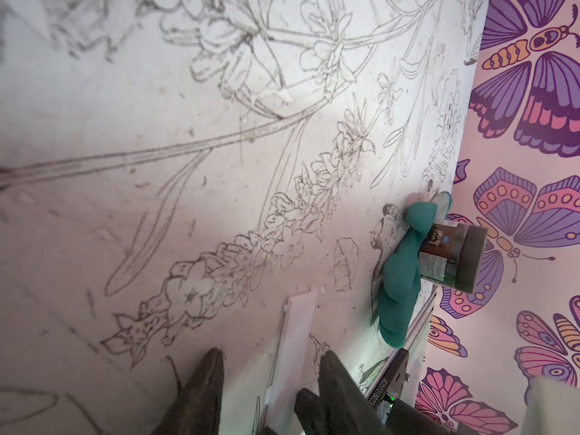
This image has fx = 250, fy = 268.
(1) How far do the fingertips need to slide left or right to match up with the teal rubber glove at (399, 292)? In inches, please. No need to be exact. Digits only. Use signs: + is right.
Solution: +4
(2) Guess how far the teal rubber glove at (399, 292) is from the lens. In inches, please. No need to be exact. Digits only.
Solution: 8
